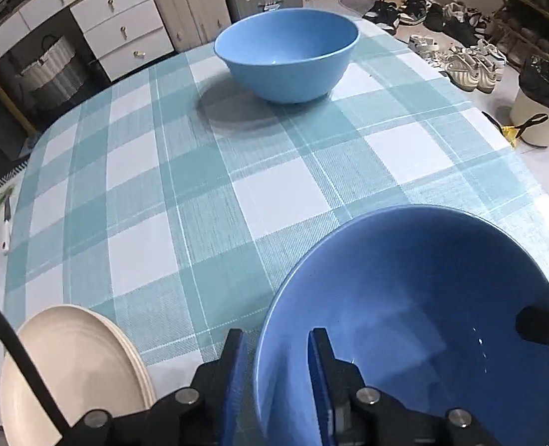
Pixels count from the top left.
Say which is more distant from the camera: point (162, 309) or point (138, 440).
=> point (162, 309)
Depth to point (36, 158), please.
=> 433 millimetres
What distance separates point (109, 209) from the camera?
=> 325 millimetres
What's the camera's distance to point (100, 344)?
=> 222 millimetres
